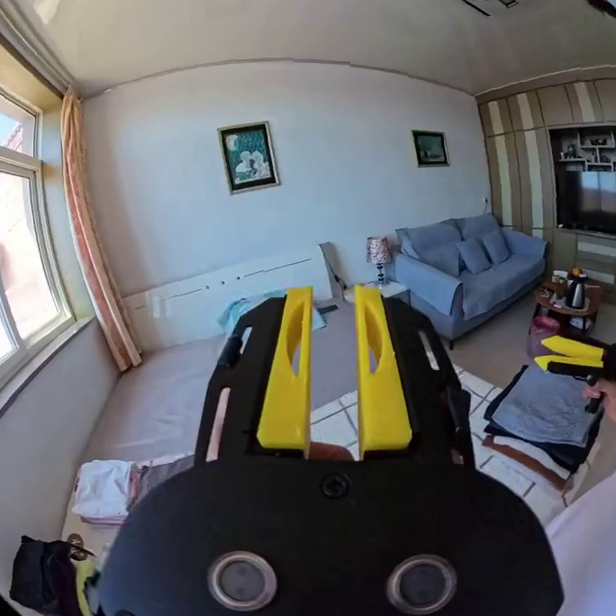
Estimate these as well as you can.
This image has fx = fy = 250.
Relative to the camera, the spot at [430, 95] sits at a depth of 254.5 cm.
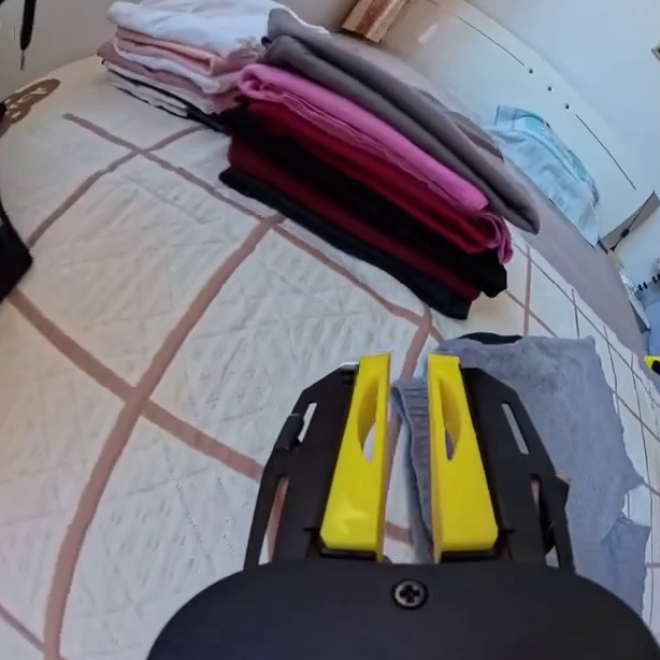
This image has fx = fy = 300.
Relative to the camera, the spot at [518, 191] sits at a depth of 23.0 cm.
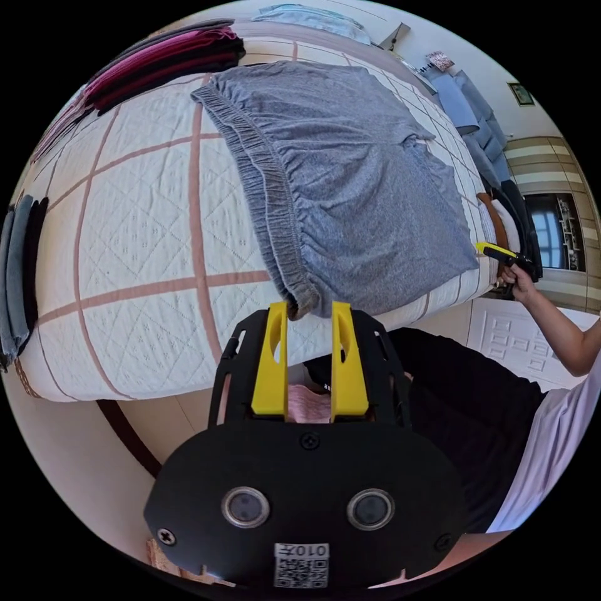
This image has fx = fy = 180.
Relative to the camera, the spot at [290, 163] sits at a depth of 17.7 cm.
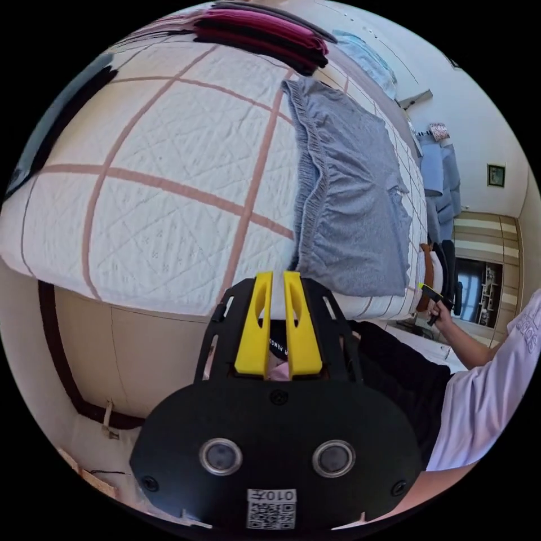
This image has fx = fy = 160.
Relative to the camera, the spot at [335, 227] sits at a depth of 26.0 cm.
